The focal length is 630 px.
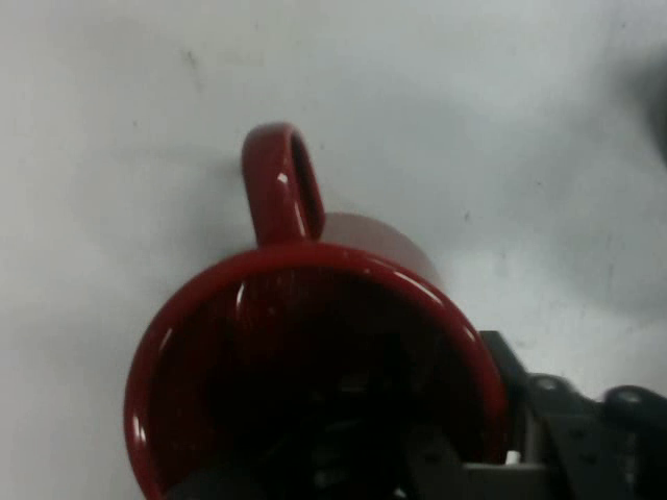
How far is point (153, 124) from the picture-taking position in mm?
243

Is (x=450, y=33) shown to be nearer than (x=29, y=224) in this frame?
Yes

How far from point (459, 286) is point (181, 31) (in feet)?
0.467

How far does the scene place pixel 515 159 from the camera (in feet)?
0.766

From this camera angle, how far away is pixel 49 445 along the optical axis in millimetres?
281

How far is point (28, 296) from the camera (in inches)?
10.43

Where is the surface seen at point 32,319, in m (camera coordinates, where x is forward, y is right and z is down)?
(0.267, -0.127, 0.029)

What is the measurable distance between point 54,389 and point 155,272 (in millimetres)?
72

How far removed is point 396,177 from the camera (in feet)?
0.784

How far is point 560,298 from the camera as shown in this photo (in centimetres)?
24.4

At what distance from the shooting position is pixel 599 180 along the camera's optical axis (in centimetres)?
23.2

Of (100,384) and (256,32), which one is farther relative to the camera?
(100,384)

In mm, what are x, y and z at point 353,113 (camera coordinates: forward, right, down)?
(235, 7, -51)

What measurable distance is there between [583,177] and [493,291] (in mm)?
53

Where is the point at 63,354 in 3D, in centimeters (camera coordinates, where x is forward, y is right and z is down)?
(27.0, -11.5, 4.5)

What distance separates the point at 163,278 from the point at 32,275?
0.055 meters

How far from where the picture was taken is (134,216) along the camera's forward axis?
253 mm

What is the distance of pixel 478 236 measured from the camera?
0.792 ft

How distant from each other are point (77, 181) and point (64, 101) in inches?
1.22

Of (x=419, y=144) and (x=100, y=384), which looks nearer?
(x=419, y=144)

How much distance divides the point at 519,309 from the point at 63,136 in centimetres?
19.0
